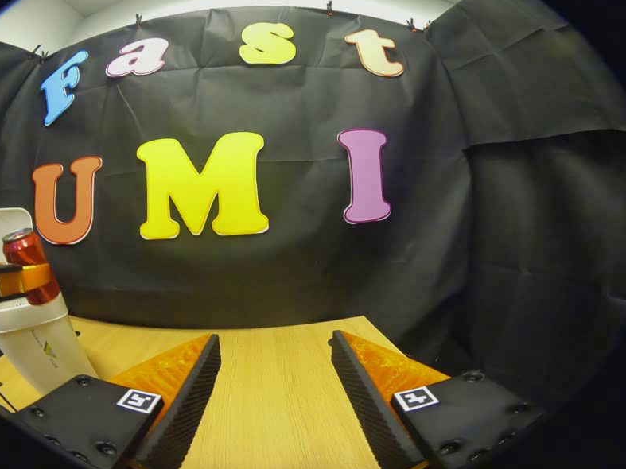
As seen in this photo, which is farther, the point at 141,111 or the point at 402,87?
the point at 402,87

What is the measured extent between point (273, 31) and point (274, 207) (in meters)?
0.77

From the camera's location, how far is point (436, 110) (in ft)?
2.52

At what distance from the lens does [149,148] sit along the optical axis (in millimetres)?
572

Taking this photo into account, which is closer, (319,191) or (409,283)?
(319,191)

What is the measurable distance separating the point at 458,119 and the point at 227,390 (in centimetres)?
120.9

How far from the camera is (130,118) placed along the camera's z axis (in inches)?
21.28

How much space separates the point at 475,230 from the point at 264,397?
2.900 feet

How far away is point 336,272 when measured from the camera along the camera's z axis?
0.78 m

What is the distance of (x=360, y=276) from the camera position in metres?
0.80

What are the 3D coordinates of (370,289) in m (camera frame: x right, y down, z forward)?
(0.194, 0.208, 0.822)

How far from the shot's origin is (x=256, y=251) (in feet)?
2.25

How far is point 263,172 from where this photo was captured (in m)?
0.67

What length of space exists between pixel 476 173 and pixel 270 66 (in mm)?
827

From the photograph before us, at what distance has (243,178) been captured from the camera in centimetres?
64.8

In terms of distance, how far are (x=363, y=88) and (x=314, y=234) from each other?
0.58 meters

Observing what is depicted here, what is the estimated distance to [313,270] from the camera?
2.468ft

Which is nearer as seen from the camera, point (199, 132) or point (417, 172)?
point (199, 132)

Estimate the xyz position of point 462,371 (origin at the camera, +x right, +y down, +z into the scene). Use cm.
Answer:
(63.8, 63.4, 76.8)

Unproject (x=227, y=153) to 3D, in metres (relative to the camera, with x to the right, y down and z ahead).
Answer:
(-0.229, -0.252, 0.631)

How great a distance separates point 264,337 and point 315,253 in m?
0.33
